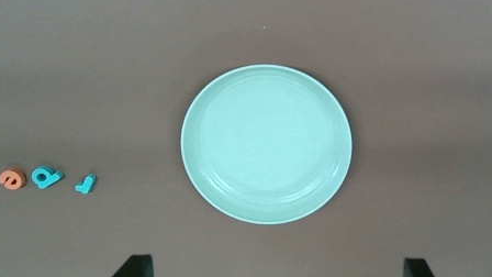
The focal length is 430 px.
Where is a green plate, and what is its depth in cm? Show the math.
Position in the image: (266, 145)
Opposite edges: (180, 145), (351, 145)
Apparent size = 351 - 180 = 171 px
Physical size ~ 19.9 cm
Depth = focal length * physical size / apparent size = 430 * 19.9 / 171 = 50.0 cm
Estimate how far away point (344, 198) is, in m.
0.540
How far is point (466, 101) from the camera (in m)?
0.505
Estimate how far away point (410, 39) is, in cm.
48.4
